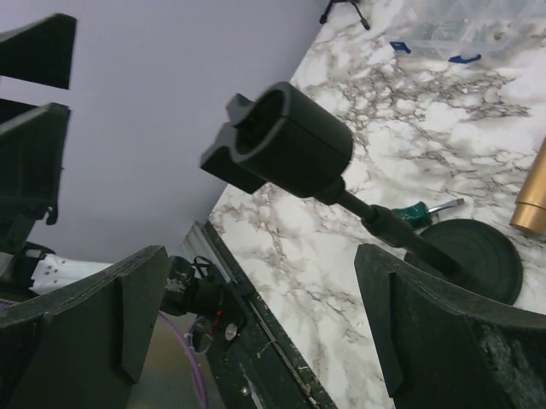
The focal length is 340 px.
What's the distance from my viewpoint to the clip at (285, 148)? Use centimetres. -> 14 cm
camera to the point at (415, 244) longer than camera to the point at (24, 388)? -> yep
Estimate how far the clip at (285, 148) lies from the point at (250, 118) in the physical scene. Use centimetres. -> 5 cm
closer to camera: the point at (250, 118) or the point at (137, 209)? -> the point at (250, 118)
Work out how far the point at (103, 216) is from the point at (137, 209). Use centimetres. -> 8 cm
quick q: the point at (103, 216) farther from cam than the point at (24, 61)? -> yep
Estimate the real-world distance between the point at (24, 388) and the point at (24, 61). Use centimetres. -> 30 cm
